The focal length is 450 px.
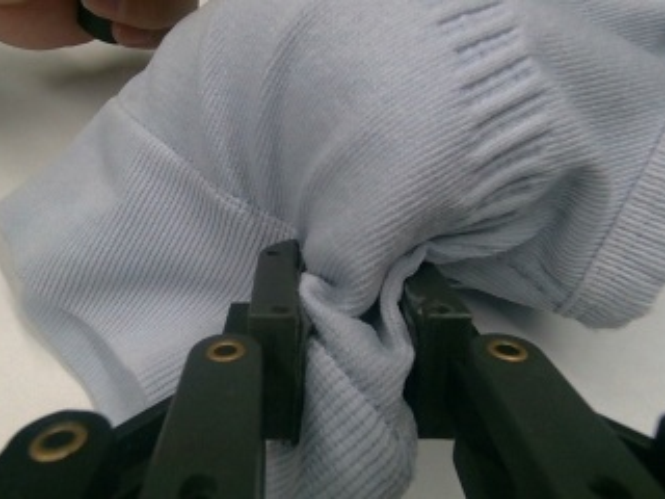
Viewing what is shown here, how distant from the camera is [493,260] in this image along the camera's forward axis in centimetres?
9.6

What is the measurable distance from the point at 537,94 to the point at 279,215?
51 millimetres

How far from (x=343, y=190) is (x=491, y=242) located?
0.03 meters

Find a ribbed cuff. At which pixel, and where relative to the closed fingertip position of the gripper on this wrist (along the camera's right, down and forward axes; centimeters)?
[659, 229], offset (5.6, -1.0, -3.1)

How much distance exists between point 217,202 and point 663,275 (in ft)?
0.28

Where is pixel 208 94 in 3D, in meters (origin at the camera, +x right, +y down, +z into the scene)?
(-0.025, -0.031, 0.090)

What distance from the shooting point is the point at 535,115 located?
0.247ft

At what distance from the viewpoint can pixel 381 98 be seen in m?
0.07

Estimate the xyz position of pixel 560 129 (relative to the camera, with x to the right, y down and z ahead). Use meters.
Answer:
(0.037, -0.020, 0.076)

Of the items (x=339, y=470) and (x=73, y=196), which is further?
(x=73, y=196)

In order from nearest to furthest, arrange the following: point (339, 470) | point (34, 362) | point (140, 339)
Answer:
point (339, 470)
point (140, 339)
point (34, 362)

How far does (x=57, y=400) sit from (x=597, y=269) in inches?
5.04

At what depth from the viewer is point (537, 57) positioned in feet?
0.25

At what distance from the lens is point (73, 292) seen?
97 millimetres

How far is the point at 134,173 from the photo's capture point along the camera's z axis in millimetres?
98

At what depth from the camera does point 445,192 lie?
75 millimetres

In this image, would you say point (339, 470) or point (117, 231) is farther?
point (117, 231)

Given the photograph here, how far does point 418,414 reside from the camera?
0.07 m
